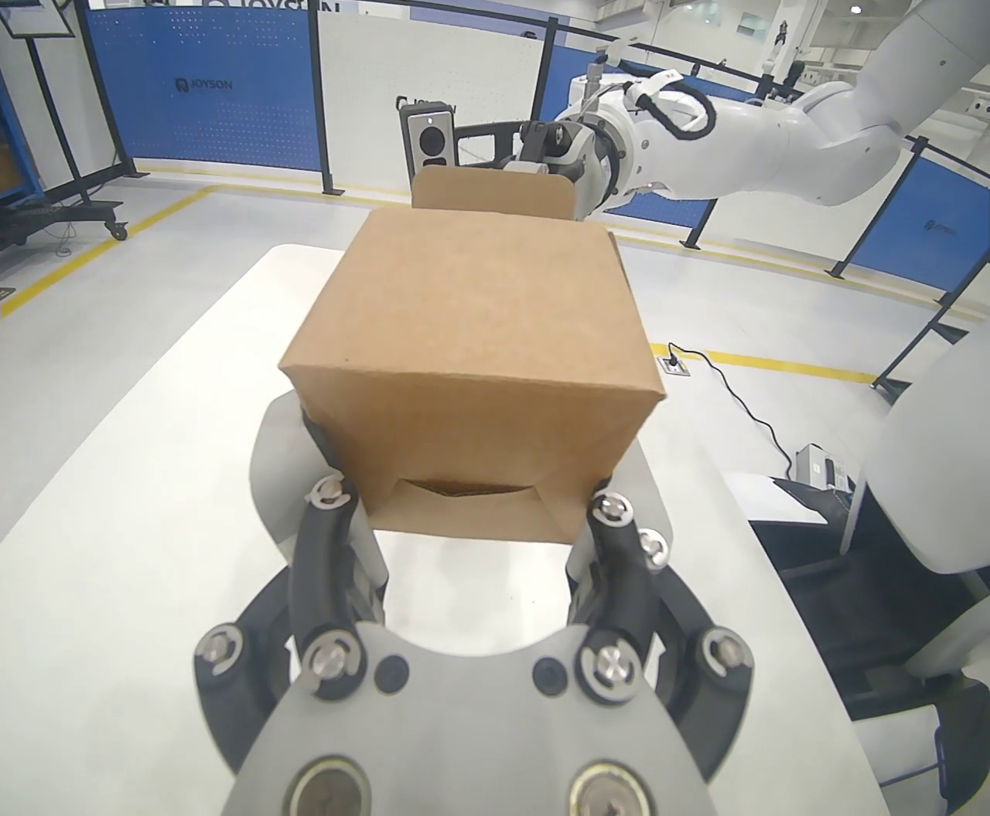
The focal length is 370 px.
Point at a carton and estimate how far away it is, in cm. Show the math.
Pixel: (472, 340)
Edge pixels: (280, 362), (664, 387)
Size in pixels = √((664 - 280)² + (387 - 362)²) = 385 px
True size ≈ 8.1 cm
Depth = focal length · true size / size in pixels = 370 · 8.1 / 385 = 7.8 cm
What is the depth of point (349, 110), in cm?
238.7
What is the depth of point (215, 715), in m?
0.060
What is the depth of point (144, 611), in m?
0.211
